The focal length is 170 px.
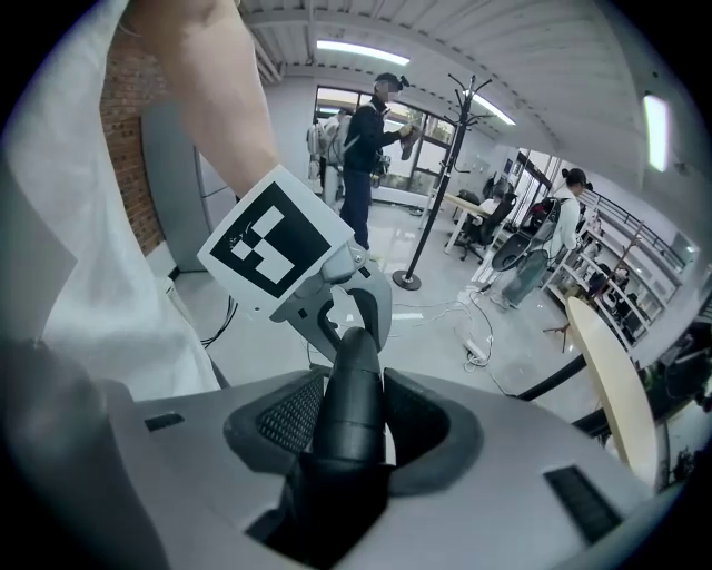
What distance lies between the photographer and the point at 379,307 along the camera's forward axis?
0.17 m

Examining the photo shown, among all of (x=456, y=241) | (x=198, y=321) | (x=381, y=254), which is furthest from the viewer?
(x=456, y=241)

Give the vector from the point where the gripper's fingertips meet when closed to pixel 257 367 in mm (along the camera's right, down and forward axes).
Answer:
(-528, 388, 706)

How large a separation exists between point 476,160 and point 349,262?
5414 mm

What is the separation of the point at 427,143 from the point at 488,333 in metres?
4.68

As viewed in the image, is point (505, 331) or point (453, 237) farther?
point (453, 237)

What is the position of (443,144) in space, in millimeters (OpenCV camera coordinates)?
(2356, -3806, 3335)

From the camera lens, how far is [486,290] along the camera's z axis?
66.80 inches

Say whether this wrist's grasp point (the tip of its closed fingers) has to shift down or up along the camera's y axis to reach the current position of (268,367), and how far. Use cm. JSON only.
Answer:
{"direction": "down", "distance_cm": 38.7}

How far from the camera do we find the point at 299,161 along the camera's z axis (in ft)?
10.14

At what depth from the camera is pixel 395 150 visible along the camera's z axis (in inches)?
133.02

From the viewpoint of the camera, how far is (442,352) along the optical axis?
3.403ft

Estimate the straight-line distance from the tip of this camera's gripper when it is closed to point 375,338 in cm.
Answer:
7.9

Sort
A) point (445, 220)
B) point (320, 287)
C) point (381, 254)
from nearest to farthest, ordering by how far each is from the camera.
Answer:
point (320, 287) → point (381, 254) → point (445, 220)

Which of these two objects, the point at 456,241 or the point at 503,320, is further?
the point at 456,241

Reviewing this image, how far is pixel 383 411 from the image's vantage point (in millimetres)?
92

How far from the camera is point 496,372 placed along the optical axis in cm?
93.9

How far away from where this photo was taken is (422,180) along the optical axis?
156.30 inches

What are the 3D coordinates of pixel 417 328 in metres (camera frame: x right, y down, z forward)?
(0.464, 0.296, 1.168)

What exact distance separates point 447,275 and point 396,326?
109.7 cm

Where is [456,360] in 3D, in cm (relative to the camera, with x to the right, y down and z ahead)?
(70.2, 49.0, 100.0)

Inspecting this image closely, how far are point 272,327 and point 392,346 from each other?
0.79m

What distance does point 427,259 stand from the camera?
6.534 feet

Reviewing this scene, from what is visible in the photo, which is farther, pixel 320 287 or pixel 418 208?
pixel 418 208

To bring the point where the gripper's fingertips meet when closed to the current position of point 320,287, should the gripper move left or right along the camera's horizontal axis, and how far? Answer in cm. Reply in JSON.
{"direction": "left", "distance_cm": 2.2}

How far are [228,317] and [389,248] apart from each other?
71.71 inches

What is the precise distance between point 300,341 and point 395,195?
158.65 inches
